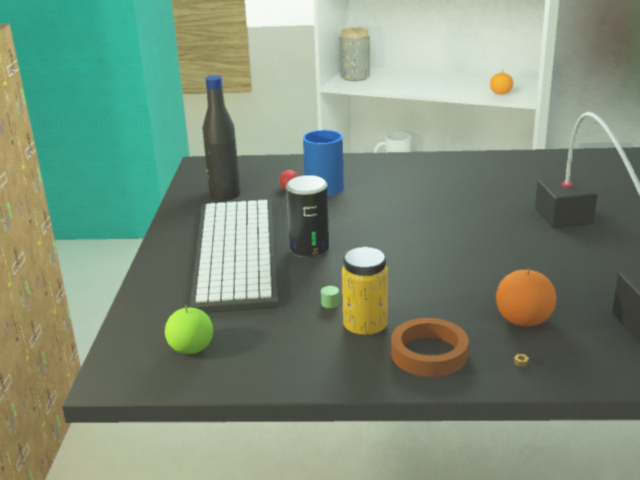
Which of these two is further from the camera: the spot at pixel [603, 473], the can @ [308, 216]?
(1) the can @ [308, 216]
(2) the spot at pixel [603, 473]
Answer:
(2)
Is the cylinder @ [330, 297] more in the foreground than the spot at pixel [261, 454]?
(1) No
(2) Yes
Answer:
(2)
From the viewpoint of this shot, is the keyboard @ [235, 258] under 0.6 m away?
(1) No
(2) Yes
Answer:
(1)
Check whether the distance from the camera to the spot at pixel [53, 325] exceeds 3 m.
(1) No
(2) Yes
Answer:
(1)
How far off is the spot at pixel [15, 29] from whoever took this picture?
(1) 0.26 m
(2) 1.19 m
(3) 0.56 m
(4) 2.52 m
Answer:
(4)
